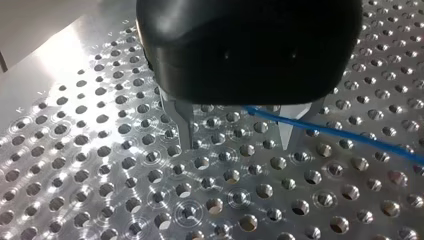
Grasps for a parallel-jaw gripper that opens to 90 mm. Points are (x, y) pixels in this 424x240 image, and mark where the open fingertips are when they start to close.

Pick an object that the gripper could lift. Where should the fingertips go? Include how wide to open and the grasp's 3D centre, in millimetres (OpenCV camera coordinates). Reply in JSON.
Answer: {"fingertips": [[294, 108], [336, 171]], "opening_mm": 49, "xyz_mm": [58, 5, 180]}

